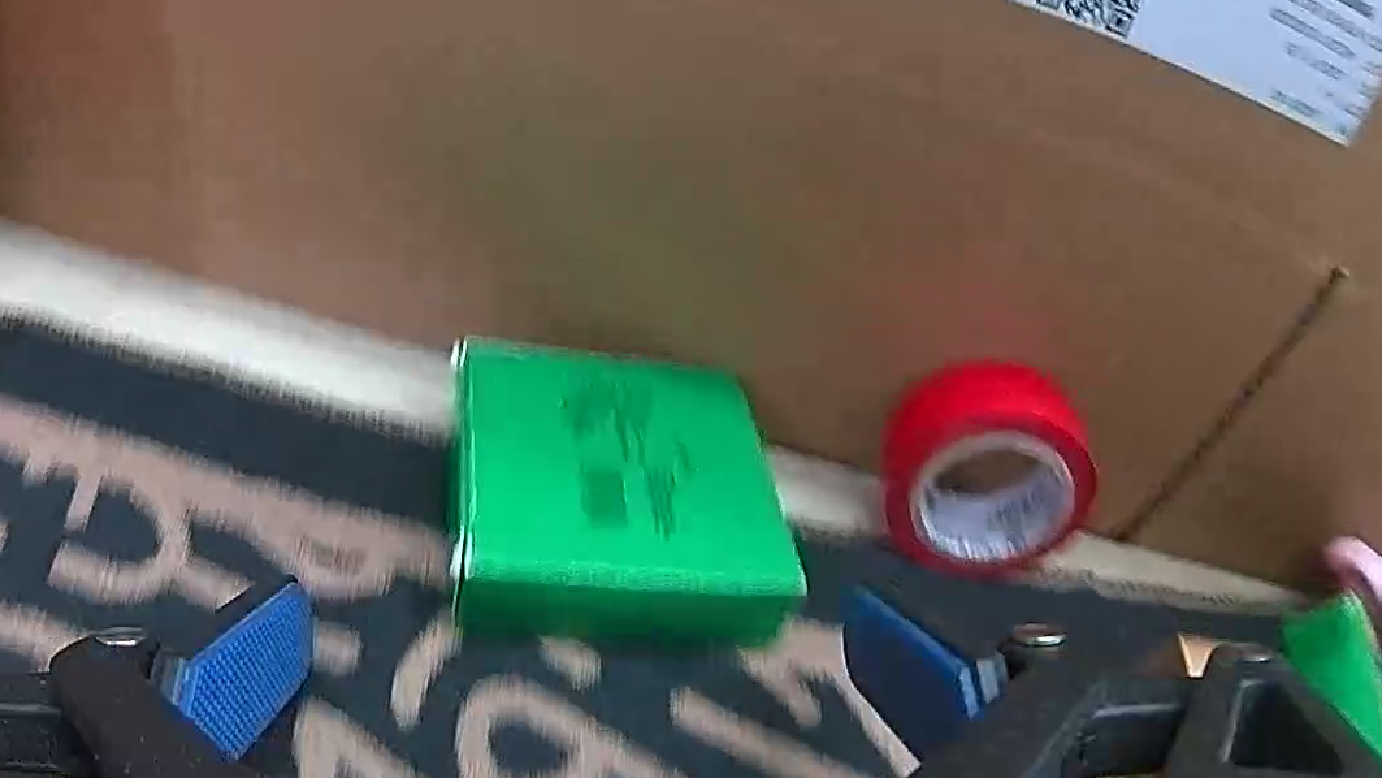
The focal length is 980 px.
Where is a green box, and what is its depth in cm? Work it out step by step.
Pixel: (616, 495)
Edge pixels: (448, 485), (779, 500)
Size in pixels = sqrt((779 - 448)^2 + (500 - 485)^2) = 331 px
Real size ≈ 6.1 cm
Distance from the camera = focal length * real size / size in pixels = 980 * 6.1 / 331 = 18.1 cm
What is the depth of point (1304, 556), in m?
0.212
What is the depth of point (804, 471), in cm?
21.3
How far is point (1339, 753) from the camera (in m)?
0.062
